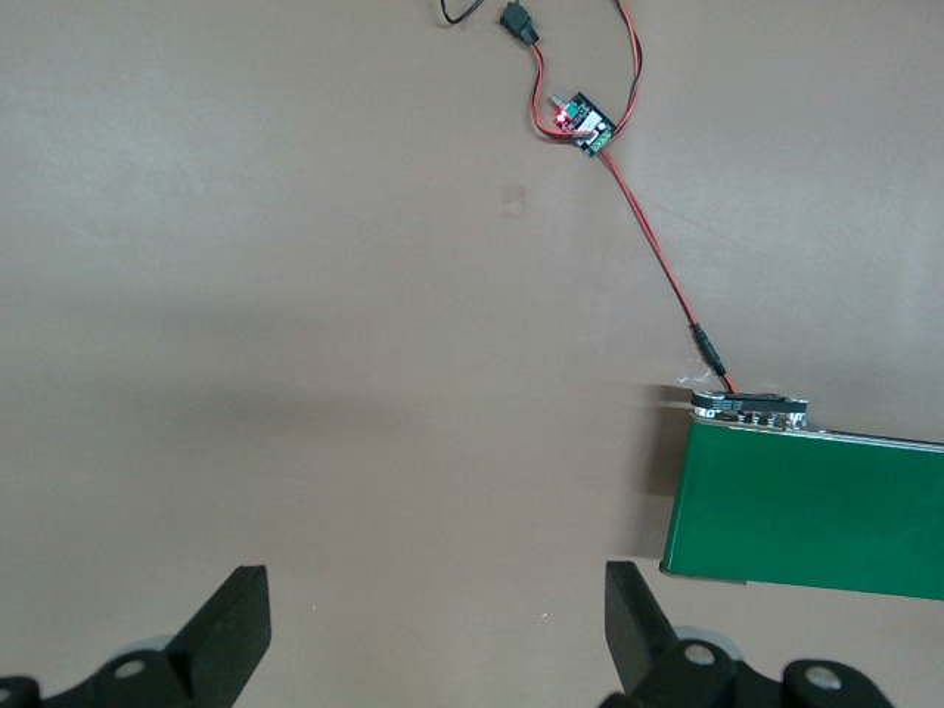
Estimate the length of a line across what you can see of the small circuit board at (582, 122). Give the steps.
Physical span ≈ 6.5 cm
Edge pixels: (555, 95), (605, 145)
Apparent span = √((605 - 555)² + (145 - 95)²) = 71 px
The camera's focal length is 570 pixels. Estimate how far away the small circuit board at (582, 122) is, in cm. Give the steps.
Distance from the camera = focal length × physical span / apparent span = 570 × 6.5 / 71 = 52.2 cm
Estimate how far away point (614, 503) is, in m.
0.60
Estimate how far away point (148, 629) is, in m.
0.62
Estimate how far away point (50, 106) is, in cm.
51.8
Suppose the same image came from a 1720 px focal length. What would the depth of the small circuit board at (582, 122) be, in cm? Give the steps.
Distance from the camera = focal length × physical span / apparent span = 1720 × 6.5 / 71 = 157.5 cm
